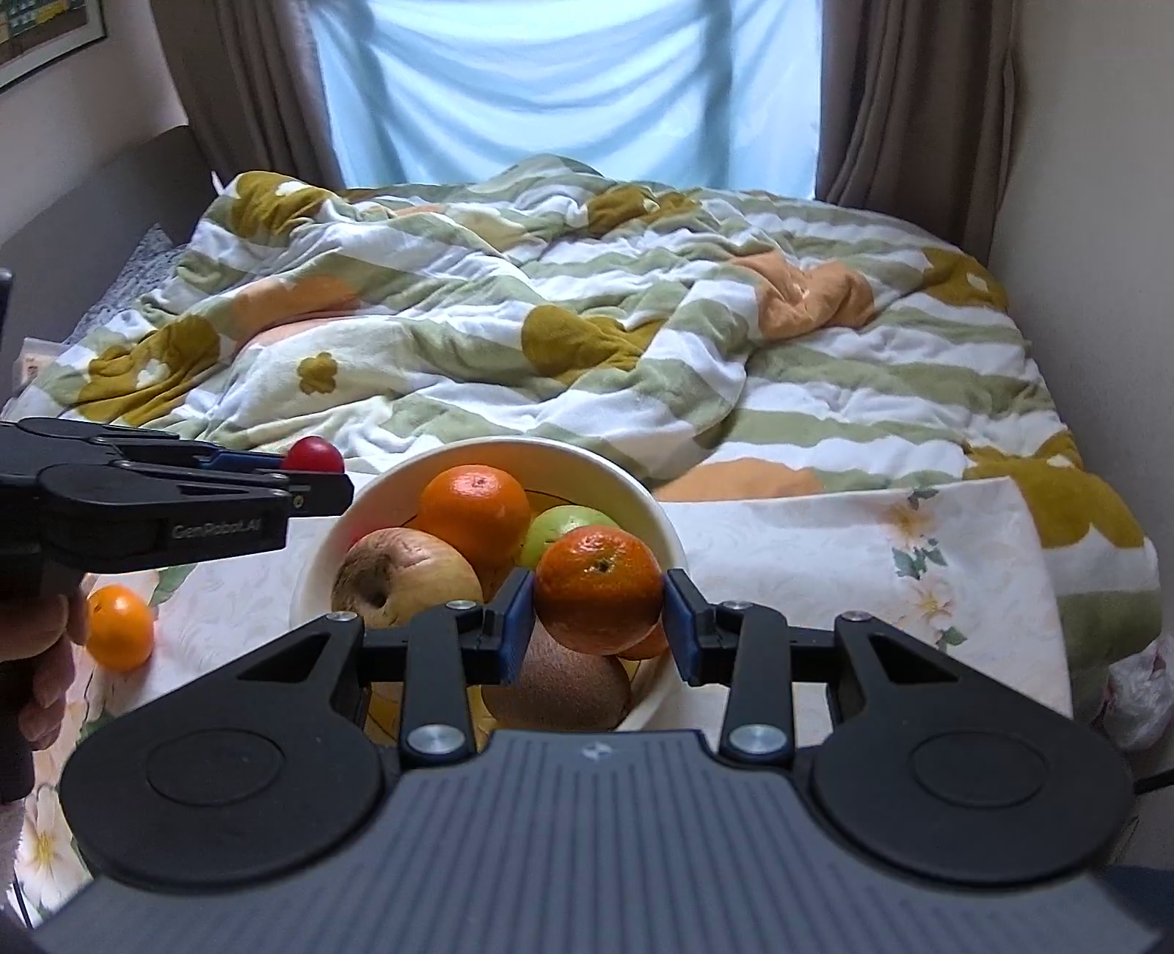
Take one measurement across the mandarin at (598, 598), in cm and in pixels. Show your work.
Real size ≈ 3.2 cm
Edge pixels: (598, 526), (598, 654)
Apparent size = 654 - 526 = 128 px
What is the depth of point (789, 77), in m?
1.017
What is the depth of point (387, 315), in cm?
76.5
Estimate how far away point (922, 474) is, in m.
0.454
